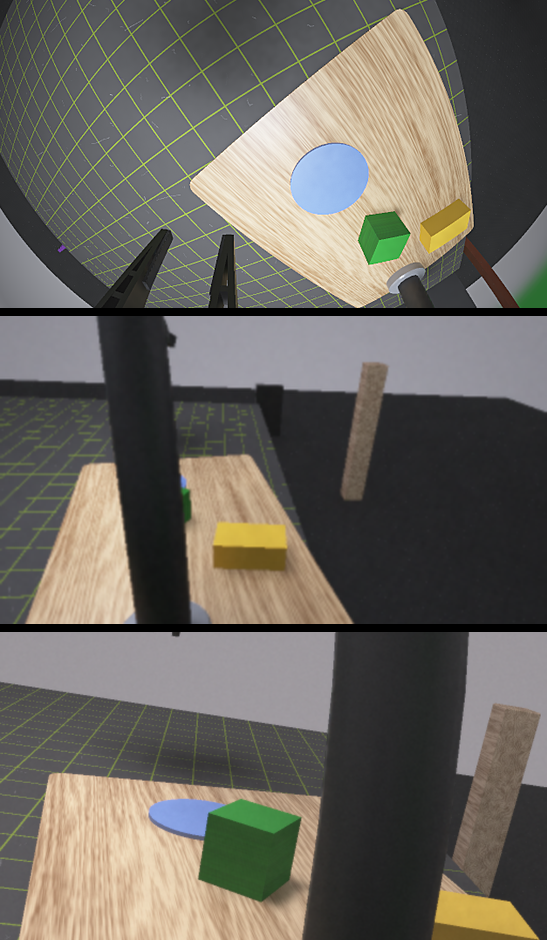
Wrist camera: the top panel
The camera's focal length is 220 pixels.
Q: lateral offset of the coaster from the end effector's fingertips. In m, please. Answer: 0.105 metres right.
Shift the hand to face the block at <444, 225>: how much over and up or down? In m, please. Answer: 0.320 metres right, then 0.137 metres down.
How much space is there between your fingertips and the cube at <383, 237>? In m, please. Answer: 0.238 metres.
